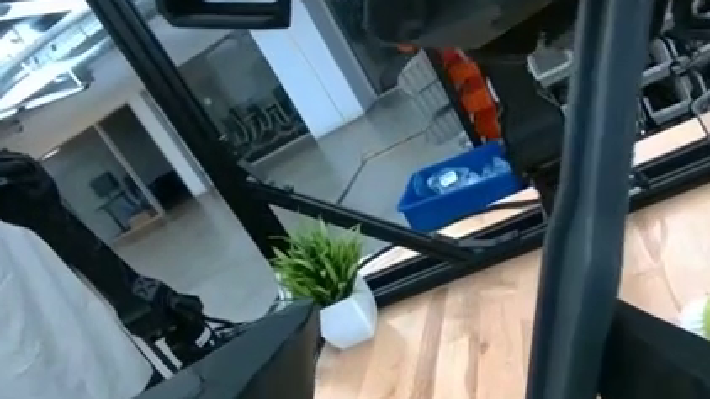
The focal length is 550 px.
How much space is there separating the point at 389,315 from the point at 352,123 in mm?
5234

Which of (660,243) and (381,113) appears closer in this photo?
(660,243)

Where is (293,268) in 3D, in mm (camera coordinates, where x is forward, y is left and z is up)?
(658, 73, -84)

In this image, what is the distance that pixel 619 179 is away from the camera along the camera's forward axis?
0.266ft

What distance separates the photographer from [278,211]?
722mm

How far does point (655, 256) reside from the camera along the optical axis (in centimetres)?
51.2

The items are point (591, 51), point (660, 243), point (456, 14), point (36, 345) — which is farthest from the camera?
point (36, 345)

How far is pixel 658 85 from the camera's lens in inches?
79.90

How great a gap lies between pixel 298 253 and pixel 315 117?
5292 millimetres

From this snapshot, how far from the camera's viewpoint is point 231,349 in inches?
3.19

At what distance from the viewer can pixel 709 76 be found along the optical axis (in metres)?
2.01

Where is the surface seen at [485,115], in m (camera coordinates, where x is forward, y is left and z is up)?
(2.696, -0.658, 0.421)

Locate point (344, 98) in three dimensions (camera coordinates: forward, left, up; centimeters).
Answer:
(583.7, 10.2, 106.7)

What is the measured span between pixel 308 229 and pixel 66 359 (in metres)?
2.17

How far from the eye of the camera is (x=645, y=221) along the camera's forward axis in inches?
22.56

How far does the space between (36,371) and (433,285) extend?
84.70 inches

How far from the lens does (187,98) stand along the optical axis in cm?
67.9

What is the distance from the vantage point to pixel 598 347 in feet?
0.29

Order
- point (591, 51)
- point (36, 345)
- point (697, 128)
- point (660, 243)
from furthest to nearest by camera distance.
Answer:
point (36, 345) > point (697, 128) > point (660, 243) > point (591, 51)

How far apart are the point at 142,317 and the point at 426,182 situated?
1971mm

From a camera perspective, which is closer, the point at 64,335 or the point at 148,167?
the point at 64,335

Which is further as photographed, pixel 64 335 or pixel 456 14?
pixel 64 335

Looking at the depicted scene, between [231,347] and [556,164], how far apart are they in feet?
1.98
